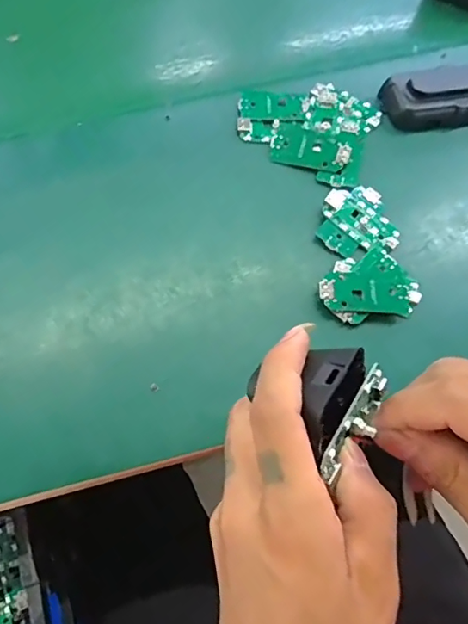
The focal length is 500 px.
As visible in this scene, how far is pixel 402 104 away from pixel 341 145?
0.07m

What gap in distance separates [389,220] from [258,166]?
4.50 inches

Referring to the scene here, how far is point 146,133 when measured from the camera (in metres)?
0.43

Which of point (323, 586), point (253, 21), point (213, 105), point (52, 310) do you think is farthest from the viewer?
point (253, 21)

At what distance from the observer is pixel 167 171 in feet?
1.39

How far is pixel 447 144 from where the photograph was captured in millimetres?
459

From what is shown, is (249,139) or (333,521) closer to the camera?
(333,521)

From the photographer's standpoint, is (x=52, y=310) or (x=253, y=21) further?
(x=253, y=21)

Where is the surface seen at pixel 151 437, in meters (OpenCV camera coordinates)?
(-0.059, 0.088, 0.345)

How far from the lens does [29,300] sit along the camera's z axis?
14.15 inches

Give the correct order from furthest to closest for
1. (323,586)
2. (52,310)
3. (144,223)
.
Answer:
(144,223)
(52,310)
(323,586)

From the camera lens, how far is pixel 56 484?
320 millimetres

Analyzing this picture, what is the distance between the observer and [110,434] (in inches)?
13.42

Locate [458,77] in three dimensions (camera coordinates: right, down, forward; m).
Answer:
(0.192, -0.206, 0.473)

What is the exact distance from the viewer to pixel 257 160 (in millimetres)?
433

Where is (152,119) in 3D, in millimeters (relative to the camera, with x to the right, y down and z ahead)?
(-75, -173, 441)

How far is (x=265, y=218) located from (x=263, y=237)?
0.060 feet

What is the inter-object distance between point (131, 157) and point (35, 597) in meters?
0.35

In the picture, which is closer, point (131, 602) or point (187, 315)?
point (187, 315)

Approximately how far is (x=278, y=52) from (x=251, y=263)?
537 millimetres

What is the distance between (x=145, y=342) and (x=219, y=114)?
0.724 feet

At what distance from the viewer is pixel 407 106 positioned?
45.5 cm

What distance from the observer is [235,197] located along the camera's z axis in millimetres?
420
